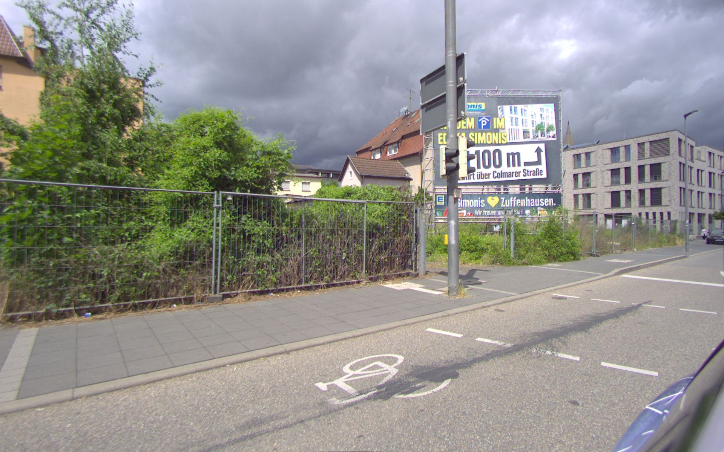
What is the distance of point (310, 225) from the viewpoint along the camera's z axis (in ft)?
26.9

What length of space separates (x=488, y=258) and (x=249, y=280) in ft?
30.0

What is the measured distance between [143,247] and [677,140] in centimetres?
6585

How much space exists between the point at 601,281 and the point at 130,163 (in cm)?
1171

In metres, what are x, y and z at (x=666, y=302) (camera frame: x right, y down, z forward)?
(5.99, 1.51, 7.26)

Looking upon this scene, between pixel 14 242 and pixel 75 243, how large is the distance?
0.82 meters

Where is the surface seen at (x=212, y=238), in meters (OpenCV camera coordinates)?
(-2.69, 0.30, 6.97)

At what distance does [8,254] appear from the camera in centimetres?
544

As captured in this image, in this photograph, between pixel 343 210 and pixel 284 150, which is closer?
pixel 284 150

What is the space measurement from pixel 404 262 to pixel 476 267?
2.96 metres

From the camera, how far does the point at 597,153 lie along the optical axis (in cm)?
6043

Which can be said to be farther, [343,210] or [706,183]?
[706,183]

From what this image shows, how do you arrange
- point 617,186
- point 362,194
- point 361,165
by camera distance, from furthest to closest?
point 617,186 > point 361,165 > point 362,194

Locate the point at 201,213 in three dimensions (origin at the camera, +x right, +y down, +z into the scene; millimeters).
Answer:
(-3048, -168, 7341)

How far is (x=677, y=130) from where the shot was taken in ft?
168

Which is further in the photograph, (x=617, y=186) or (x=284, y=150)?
(x=617, y=186)

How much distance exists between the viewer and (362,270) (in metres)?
9.06

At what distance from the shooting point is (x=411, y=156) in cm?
3790

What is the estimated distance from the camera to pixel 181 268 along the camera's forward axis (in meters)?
6.93

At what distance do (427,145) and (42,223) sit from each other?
14604mm

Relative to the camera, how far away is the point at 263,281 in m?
7.41

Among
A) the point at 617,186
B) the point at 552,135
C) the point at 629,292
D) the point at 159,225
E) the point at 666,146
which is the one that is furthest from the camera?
the point at 617,186

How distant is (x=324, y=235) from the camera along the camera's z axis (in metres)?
8.45
